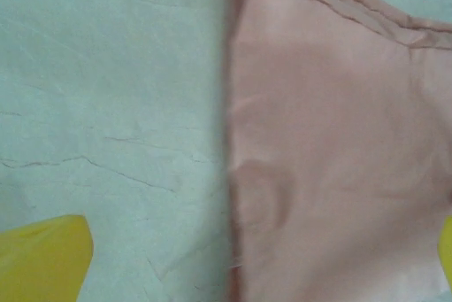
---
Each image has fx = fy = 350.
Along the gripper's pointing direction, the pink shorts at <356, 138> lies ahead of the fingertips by 21.8cm.
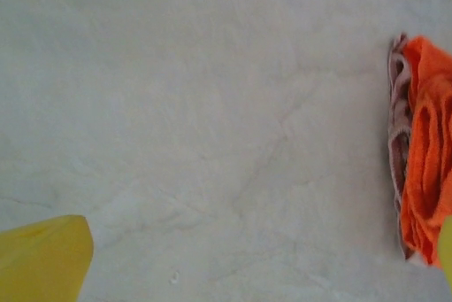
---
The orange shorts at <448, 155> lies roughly 38.4cm from the fingertips.
